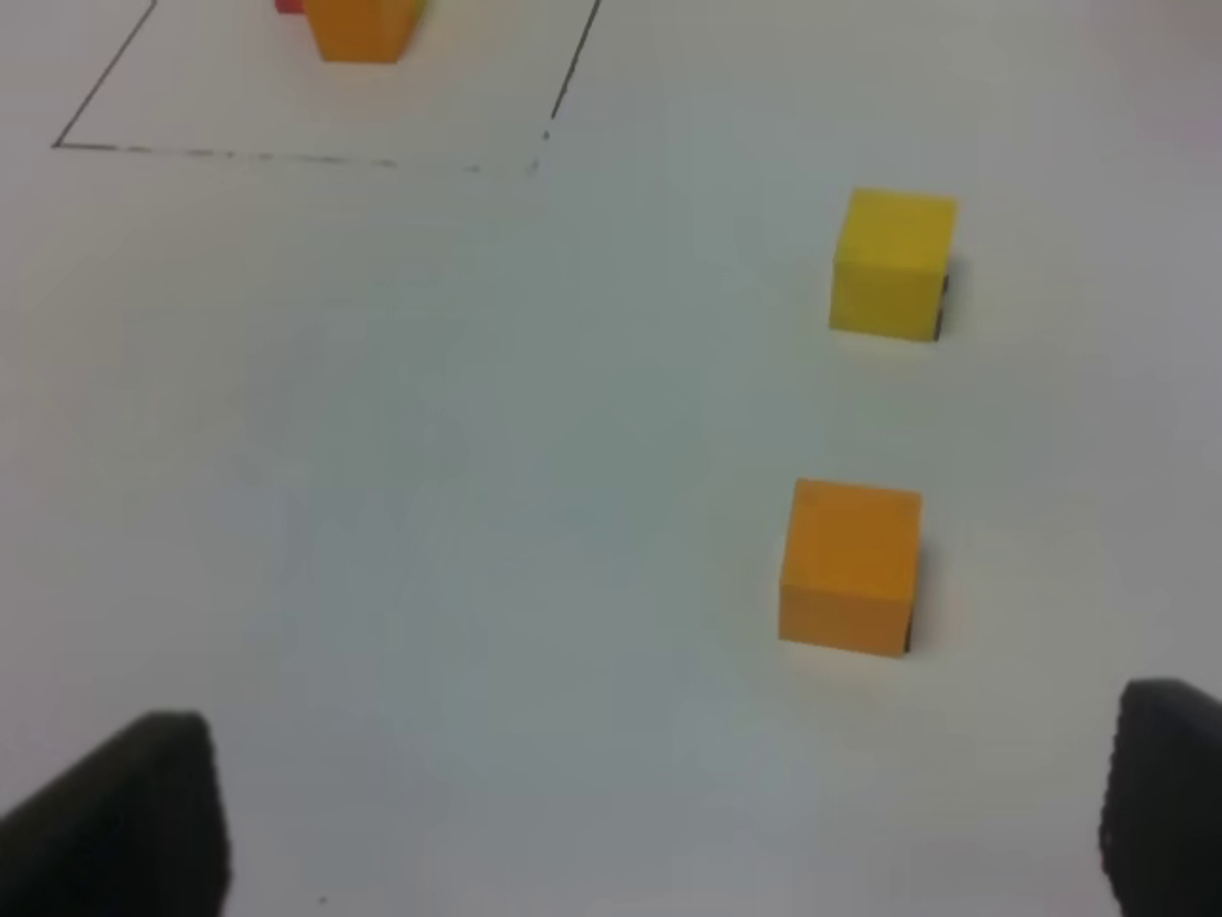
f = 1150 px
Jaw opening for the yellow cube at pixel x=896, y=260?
roughly 1.6in
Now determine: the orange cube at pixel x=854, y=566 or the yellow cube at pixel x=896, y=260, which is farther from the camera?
Probably the yellow cube.
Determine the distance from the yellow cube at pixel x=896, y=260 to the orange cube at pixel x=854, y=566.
It's about 5.2in.
